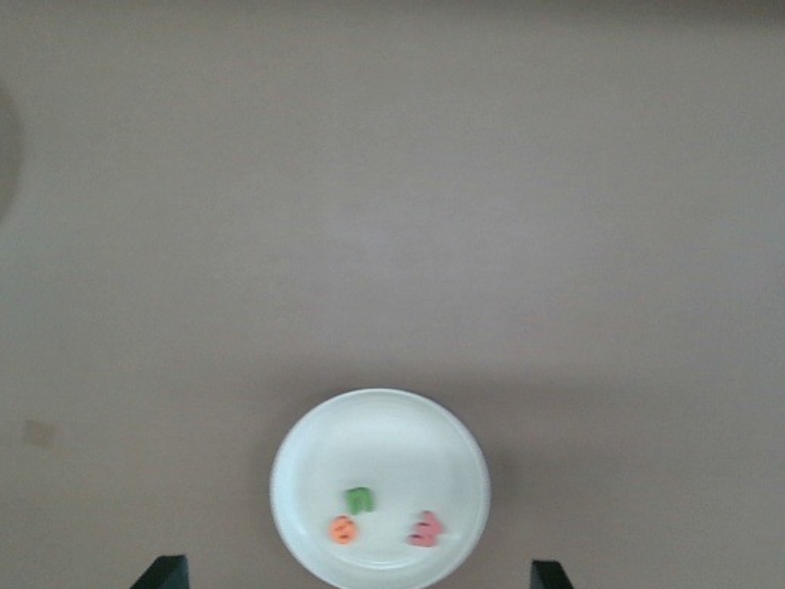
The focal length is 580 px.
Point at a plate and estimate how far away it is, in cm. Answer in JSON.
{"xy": [380, 477], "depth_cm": 55.5}
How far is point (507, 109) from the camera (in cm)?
51.8
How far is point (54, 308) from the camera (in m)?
0.550
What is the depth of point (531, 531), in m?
0.558
